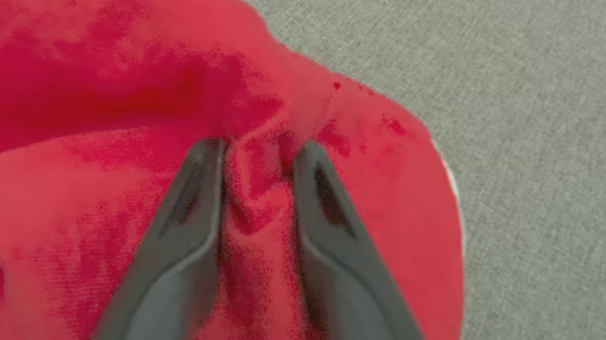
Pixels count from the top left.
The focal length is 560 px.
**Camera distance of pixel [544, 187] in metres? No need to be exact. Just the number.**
0.21

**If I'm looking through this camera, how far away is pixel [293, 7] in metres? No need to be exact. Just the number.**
0.24

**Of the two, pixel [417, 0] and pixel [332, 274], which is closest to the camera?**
pixel [332, 274]

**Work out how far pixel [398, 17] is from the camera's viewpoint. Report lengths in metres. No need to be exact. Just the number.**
0.25

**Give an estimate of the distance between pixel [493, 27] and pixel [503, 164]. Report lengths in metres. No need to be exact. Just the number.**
0.08

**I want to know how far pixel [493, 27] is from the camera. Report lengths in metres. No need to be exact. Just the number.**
0.26

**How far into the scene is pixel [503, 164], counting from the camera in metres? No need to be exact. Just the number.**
0.21

